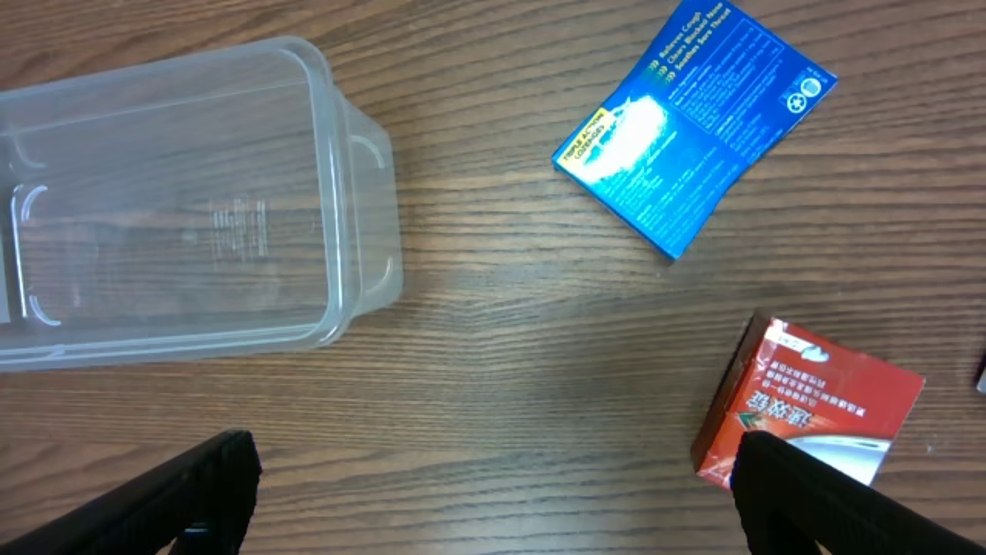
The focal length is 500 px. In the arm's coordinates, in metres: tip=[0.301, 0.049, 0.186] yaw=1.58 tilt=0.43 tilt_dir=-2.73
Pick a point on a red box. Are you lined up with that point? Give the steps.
Red box: at (806, 390)
Where the gripper would land: (551, 326)
Gap right in the image ≈ 0.120 m
Gap up in the image ≈ -0.022 m
Image right, in the arm's axes = (cos(yaw), sin(yaw)) = (cos(1.58), sin(1.58)) = (-0.009, 1.000)
Image up, in the arm's axes = (-sin(yaw), cos(yaw)) = (-1.000, -0.009)
Move = gap right × image right + gap up × image up = 0.120 × (-0.009, 1.000) + (-0.022) × (-1.000, -0.009) = (0.021, 0.120) m
New position = tip + move = (0.301, 0.049) + (0.021, 0.120) = (0.322, 0.169) m
Length of the move = √(0.021² + 0.120²) = 0.122 m
Lined up (within 0.02 m)? 0.122 ≥ 0.02, so no
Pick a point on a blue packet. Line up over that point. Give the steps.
Blue packet: at (720, 90)
Where the gripper would land: (551, 326)
Gap right in the image ≈ 0.081 m
Gap up in the image ≈ 0.119 m
Image right, in the arm's axes = (cos(yaw), sin(yaw)) = (cos(1.58), sin(1.58)) = (-0.009, 1.000)
Image up, in the arm's axes = (-sin(yaw), cos(yaw)) = (-1.000, -0.009)
Move = gap right × image right + gap up × image up = 0.081 × (-0.009, 1.000) + 0.119 × (-1.000, -0.009) = (-0.120, 0.080) m
New position = tip + move = (0.301, 0.049) + (-0.120, 0.080) = (0.181, 0.129) m
Length of the move = √((-0.120)² + 0.080²) = 0.144 m
Lined up already (within 0.02 m)? 0.144 ≥ 0.02, so no
